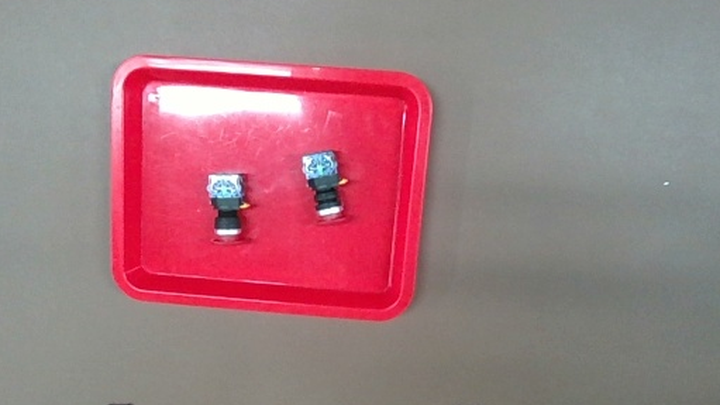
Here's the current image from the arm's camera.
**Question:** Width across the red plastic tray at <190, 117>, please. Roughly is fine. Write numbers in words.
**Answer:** thirty-three centimetres

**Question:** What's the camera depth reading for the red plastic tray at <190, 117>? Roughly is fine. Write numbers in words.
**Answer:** sixty centimetres

